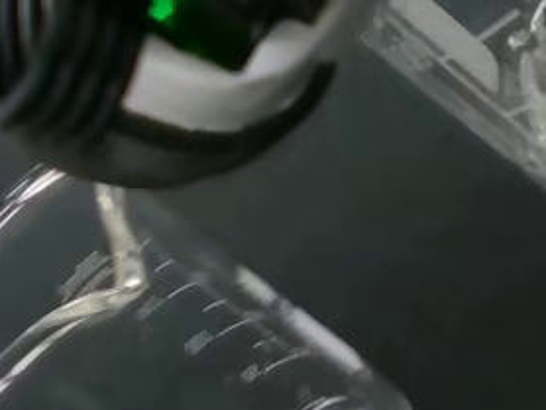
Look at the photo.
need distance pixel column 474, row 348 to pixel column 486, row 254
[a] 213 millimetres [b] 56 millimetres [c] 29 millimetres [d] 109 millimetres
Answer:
[c] 29 millimetres
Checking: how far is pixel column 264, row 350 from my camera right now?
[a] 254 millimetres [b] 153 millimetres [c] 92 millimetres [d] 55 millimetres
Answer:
[a] 254 millimetres
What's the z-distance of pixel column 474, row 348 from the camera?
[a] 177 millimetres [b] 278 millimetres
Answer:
[b] 278 millimetres
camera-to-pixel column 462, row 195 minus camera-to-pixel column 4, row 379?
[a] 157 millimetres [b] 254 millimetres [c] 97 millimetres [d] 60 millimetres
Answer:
[c] 97 millimetres
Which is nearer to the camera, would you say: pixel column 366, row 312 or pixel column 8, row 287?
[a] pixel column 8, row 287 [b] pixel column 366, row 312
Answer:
[a] pixel column 8, row 287
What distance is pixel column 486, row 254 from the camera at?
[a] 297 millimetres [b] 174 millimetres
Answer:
[a] 297 millimetres
